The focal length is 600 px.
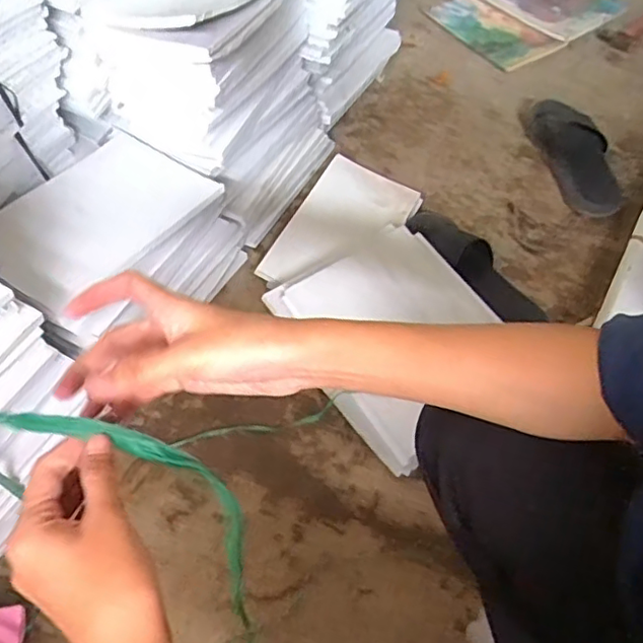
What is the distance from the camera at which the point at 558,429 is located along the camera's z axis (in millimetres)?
355

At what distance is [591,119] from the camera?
1.095 meters

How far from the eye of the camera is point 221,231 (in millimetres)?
869

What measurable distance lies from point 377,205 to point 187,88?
1.116 ft

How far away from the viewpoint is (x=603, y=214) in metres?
0.991

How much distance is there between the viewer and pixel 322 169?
3.400 feet

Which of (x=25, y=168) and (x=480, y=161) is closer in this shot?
(x=25, y=168)

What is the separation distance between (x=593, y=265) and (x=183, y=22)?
2.225 ft

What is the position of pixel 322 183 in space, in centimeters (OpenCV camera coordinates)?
(0.1, -22.4, 97.5)

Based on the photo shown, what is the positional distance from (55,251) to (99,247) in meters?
0.056

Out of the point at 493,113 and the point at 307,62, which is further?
the point at 493,113

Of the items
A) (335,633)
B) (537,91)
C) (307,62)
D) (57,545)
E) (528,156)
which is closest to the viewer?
(57,545)

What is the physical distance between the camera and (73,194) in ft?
2.610

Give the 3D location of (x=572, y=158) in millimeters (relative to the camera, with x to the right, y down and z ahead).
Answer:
(442, -287, 1043)

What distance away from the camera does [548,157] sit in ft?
3.461

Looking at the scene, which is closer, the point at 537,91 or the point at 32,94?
the point at 32,94

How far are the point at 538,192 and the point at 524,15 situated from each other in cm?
57.8

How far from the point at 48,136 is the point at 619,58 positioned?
3.793 feet

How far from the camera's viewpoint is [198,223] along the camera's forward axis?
801mm

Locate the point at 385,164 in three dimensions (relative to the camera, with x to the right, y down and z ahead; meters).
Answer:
(0.112, -0.271, 1.038)

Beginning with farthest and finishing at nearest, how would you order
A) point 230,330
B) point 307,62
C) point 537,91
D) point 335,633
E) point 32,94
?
point 537,91, point 307,62, point 32,94, point 335,633, point 230,330

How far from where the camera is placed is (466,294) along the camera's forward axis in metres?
0.810

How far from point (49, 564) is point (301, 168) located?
2.690 ft
